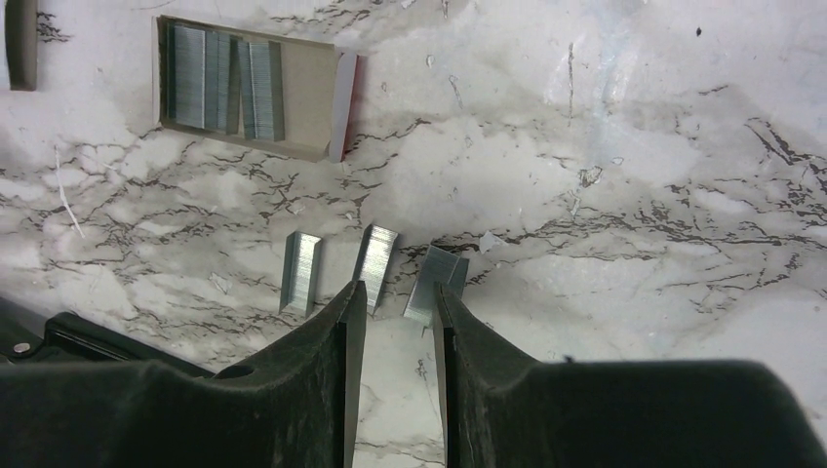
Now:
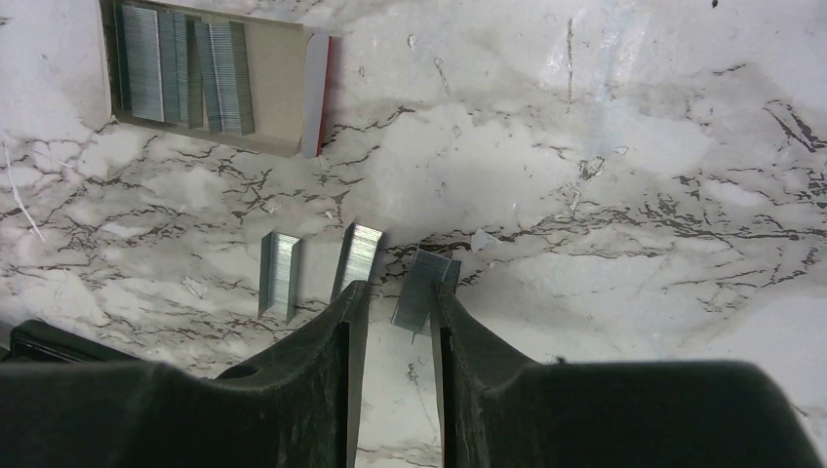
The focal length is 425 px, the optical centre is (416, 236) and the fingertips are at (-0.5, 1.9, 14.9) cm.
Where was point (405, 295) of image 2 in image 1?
[416, 293]
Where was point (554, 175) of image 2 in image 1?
[556, 182]
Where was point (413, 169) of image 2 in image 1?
[428, 175]
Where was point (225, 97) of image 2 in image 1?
[260, 107]
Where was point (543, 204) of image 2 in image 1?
[546, 209]
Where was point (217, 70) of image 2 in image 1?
[255, 84]
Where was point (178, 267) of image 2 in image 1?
[206, 264]
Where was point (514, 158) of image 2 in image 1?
[520, 166]
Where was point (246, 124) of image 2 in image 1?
[277, 132]
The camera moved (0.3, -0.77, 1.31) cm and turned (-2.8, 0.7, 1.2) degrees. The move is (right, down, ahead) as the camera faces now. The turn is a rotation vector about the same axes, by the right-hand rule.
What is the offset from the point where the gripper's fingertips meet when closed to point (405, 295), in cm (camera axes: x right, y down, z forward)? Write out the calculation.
In image 1: (416, 293)
Lens distortion: small
Corrected for the turn = (416, 293) rotated by (2.8, -0.7, -1.2) degrees = (412, 272)
Shift in y = 272 - 295 = -23 px
Pixels from centre = 272 - 236 = 36 px
Depth = (focal length · move down - pixels from centre · move ahead) / shift = (425 · (-0.77) - 36 · 1.31) / (-23) = (-327.25 - 47.16) / (-23) = -374.41 / (-23) = 16.3 cm
Right of the camera = (x - centre x) · depth / focal length = (405 - 416) · 16.3 / 425 = -0.4 cm
Down from the camera = (y - centre y) · depth / focal length = (295 - 236) · 16.3 / 425 = 2.3 cm
From the fingertips = (right, down, depth) - fingertips = (-0.4, 2.3, 16.3) - (-0.5, 1.9, 14.9) = (0.1, 0.4, 1.4) cm
If I closed now, would that point be between the fingertips? maybe
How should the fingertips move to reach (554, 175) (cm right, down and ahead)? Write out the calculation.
In image 1: (556, 182)
Lens distortion: small
Corrected for the turn = (556, 182) rotated by (2.8, -0.7, -1.2) degrees = (550, 158)
Shift in y = 158 - 175 = -17 px
Pixels from centre = 158 - 236 = -78 px
Depth = (focal length · move down - pixels from centre · move ahead) / shift = (425 · (-0.77) - (-78) · 1.31) / (-17) = (-327.25 - (-102.18)) / (-17) = -225.07 / (-17) = 13.2 cm
Right of the camera = (x - centre x) · depth / focal length = (554 - 416) · 13.2 / 425 = 4.3 cm
Down from the camera = (y - centre y) · depth / focal length = (175 - 236) · 13.2 / 425 = -1.9 cm
From the fingertips = (right, down, depth) - fingertips = (4.3, -1.9, 13.2) - (-0.5, 1.9, 14.9) = (4.8, -3.8, -1.7) cm
If I closed now, would that point be between the fingertips? no
